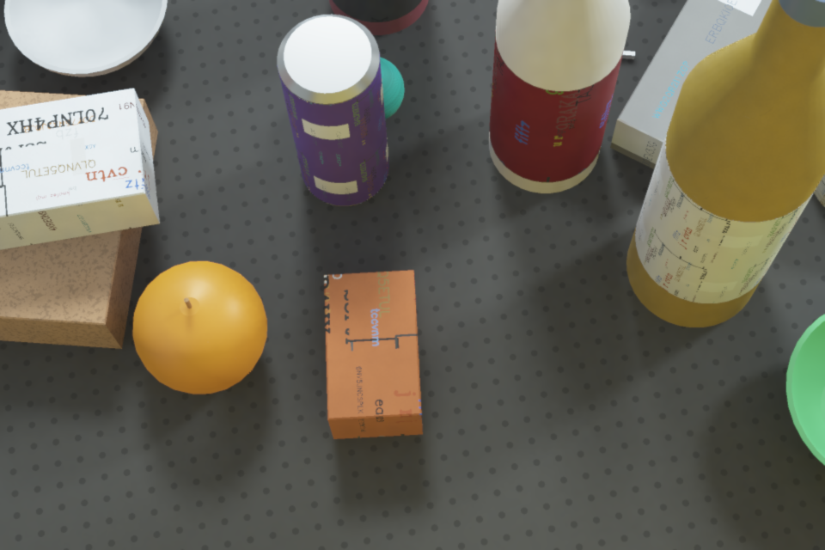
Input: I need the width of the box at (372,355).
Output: 49 millimetres
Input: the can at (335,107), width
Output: 51 millimetres
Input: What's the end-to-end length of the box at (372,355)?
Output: 90 millimetres
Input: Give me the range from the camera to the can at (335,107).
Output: 691 millimetres
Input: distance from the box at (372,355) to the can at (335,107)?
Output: 136 millimetres
